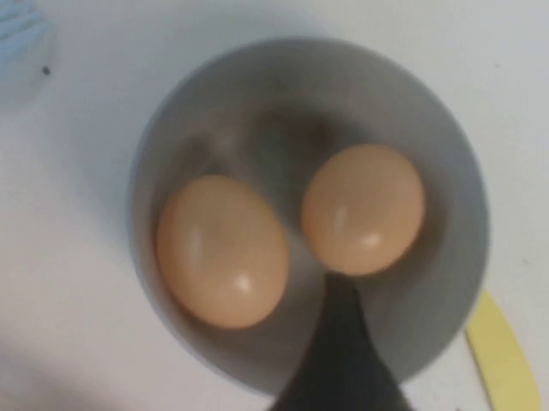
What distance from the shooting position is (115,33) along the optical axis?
0.218m

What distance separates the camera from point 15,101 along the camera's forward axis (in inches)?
7.97

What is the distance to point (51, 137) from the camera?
0.665 feet

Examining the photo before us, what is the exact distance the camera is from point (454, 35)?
0.261m

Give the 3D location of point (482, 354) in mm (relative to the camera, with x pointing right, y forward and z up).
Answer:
(92, 223, -61)

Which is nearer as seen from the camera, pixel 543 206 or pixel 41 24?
pixel 41 24

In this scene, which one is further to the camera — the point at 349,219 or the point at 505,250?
the point at 505,250

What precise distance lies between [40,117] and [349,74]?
122 mm

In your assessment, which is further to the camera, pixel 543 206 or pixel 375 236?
pixel 543 206

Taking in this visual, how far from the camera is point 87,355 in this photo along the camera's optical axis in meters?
0.189

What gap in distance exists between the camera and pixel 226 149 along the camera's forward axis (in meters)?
0.212

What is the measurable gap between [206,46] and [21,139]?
8.5 cm

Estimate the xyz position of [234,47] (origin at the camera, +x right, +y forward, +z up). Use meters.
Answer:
(-0.014, 0.229, 0.072)

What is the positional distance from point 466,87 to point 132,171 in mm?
165

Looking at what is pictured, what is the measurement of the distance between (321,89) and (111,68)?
86 millimetres

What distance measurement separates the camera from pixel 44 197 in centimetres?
19.7

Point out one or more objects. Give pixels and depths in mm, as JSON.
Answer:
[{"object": "egg", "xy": [363, 209], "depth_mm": 184}]

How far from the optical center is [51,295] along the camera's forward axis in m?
0.191
